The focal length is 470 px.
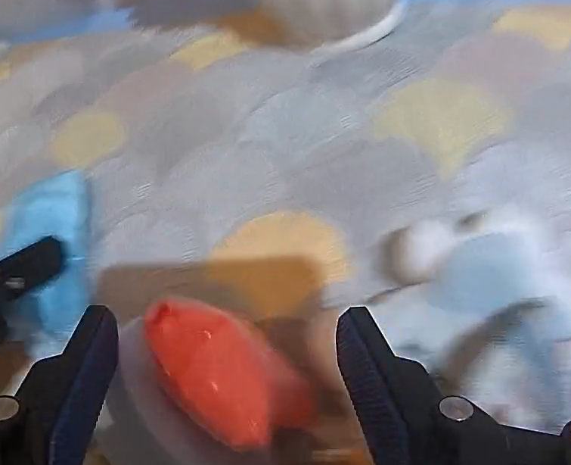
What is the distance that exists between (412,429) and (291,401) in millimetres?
55

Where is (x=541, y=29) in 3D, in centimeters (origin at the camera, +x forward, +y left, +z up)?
(19.1, -13.1, 9.5)

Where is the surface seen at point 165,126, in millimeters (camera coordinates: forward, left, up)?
(230, 61, 54)

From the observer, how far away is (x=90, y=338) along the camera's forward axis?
9.8 cm

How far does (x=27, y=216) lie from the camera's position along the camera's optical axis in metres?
0.203

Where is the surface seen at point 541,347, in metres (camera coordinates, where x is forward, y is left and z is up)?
(0.103, -0.065, -0.030)

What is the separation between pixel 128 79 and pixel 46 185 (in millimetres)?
86

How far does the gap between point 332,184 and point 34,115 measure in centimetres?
20.9

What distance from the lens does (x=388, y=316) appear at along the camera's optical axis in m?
0.132

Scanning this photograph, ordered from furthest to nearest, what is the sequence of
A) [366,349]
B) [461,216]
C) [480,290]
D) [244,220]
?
[244,220], [461,216], [480,290], [366,349]

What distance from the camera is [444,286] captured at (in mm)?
129

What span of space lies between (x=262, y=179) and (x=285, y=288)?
0.167 feet

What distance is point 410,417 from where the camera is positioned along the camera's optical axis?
81 millimetres

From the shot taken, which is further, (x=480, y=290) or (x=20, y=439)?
(x=480, y=290)

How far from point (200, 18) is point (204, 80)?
7.1 cm

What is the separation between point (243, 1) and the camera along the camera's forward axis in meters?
0.277

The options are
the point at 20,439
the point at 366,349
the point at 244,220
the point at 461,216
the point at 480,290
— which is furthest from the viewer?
the point at 244,220

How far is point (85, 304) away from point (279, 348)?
0.092 metres

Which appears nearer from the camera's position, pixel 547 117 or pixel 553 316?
pixel 553 316

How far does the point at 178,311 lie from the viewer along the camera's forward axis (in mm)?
119

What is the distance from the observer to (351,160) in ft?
0.614

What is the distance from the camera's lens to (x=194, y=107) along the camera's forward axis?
229 mm

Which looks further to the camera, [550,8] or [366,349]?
[550,8]
